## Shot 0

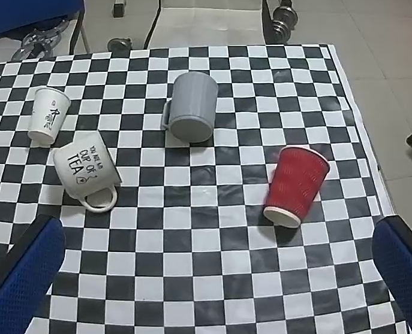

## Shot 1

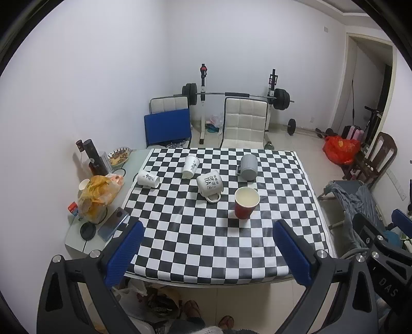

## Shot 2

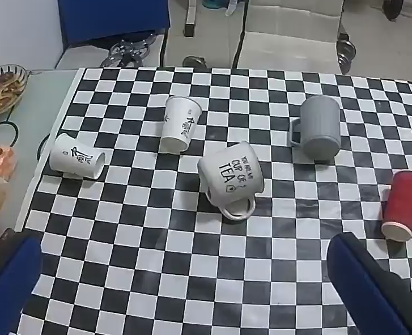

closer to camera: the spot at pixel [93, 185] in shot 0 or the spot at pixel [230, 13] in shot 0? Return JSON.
{"value": "spot at pixel [93, 185] in shot 0"}
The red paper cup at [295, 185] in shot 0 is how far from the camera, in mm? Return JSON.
{"value_mm": 558}
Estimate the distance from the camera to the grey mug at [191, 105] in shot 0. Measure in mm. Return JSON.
{"value_mm": 619}
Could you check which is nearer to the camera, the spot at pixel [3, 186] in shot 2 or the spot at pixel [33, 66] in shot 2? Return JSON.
{"value": "spot at pixel [3, 186] in shot 2"}
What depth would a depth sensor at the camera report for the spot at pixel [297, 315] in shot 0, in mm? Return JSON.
{"value_mm": 520}
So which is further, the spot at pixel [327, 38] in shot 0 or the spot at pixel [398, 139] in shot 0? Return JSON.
{"value": "spot at pixel [327, 38] in shot 0"}
